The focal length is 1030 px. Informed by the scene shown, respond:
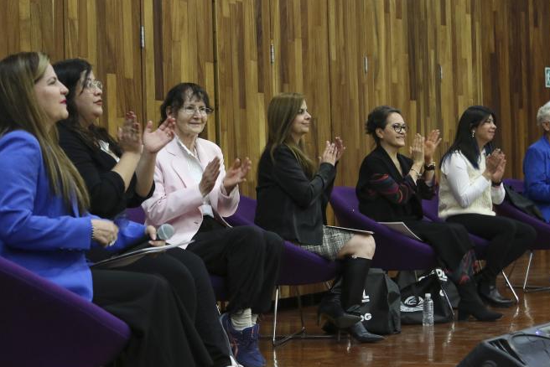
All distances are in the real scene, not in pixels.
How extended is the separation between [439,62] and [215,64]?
2.94 metres

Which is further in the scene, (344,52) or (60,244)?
(344,52)

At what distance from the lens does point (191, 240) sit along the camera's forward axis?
14.9ft

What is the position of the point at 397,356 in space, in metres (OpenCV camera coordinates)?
(0.58, 0.82, 4.90)

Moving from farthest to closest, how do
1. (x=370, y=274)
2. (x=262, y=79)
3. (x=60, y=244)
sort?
(x=262, y=79)
(x=370, y=274)
(x=60, y=244)

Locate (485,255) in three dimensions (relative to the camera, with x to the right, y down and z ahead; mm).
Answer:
(1350, 459, 6597)

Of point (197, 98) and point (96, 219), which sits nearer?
point (96, 219)

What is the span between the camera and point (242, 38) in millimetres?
6636

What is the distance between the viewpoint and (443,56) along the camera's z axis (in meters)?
8.83

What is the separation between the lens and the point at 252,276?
4470 mm

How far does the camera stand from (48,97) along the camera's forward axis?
3.13 meters

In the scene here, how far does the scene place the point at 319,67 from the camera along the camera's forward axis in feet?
24.0

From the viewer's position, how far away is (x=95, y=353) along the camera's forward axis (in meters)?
2.85

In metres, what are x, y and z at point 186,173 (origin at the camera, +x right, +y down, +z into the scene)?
(-0.40, -0.05, 4.64)

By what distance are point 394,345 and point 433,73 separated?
153 inches

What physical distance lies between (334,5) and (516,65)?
315 cm

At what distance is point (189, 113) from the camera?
4.72m

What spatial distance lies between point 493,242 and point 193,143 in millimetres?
2569

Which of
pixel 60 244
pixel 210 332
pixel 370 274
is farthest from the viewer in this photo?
pixel 370 274

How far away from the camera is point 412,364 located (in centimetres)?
467

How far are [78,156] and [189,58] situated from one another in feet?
8.75

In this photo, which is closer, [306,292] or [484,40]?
[306,292]

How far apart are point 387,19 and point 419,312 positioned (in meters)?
2.90
